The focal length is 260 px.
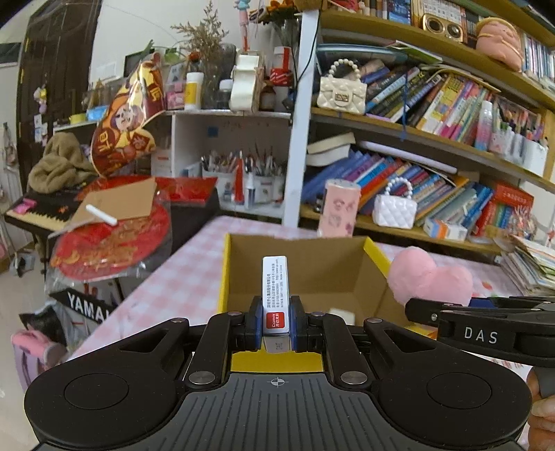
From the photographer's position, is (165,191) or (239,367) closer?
(239,367)

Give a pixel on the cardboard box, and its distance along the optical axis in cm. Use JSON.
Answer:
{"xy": [373, 251], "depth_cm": 39.9}

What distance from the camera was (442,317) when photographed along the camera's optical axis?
0.429 ft

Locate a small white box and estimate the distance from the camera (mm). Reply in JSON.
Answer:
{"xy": [275, 284], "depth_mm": 138}

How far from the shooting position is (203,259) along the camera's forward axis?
52.6 cm

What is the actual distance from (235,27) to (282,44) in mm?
196

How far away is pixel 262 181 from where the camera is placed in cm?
82.8

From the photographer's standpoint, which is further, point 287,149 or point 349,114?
point 287,149

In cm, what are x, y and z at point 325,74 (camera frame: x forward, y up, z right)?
(57.5, 43.4, 12.1)

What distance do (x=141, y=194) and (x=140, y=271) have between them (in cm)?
29.6

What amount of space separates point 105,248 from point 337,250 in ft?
1.60

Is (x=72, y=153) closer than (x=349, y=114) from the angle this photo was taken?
No

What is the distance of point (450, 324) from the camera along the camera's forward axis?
4.78 inches

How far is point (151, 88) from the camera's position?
65.8cm

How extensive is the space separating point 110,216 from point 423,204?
88.3 centimetres

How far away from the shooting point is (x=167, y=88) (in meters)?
0.70

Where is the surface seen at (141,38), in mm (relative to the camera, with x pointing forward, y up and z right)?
(786, 914, -629)

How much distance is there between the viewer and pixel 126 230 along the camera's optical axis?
54.7 cm

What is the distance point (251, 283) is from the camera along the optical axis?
43.0 centimetres
